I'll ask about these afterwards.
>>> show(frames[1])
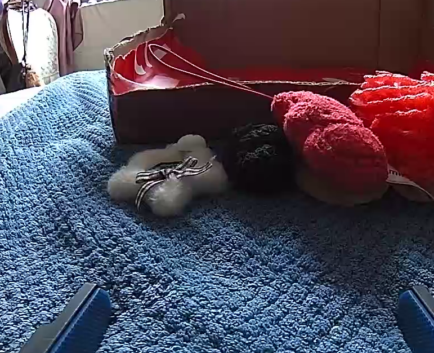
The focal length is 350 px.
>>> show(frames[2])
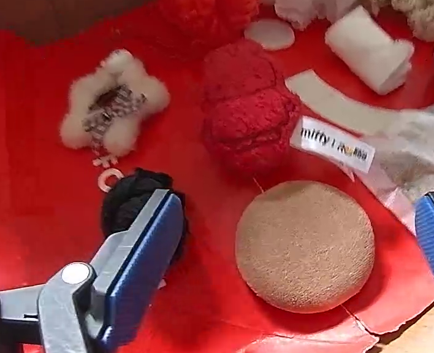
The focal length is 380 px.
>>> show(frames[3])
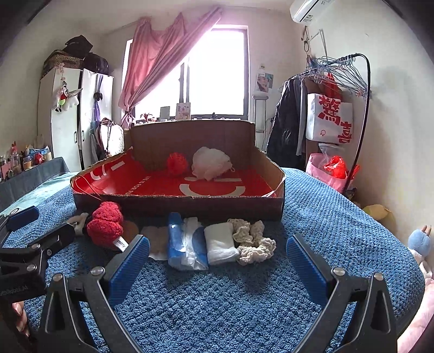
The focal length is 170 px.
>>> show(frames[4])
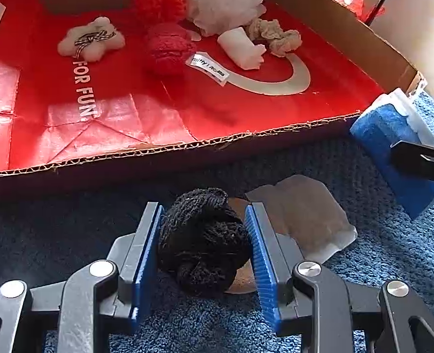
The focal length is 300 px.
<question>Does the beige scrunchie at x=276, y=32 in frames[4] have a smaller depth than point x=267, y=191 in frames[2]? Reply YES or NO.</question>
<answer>NO</answer>
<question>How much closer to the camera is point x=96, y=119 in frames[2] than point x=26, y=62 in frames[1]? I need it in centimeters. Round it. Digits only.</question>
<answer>132</answer>
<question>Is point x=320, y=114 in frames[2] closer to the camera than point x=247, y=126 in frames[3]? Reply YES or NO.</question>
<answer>YES</answer>
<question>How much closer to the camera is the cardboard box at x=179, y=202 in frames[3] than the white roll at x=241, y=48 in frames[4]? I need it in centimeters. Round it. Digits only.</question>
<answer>6</answer>
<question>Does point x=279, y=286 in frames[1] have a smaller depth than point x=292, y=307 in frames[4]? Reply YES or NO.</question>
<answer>NO</answer>
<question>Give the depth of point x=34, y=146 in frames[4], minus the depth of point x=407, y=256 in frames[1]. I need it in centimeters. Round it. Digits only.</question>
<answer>3</answer>
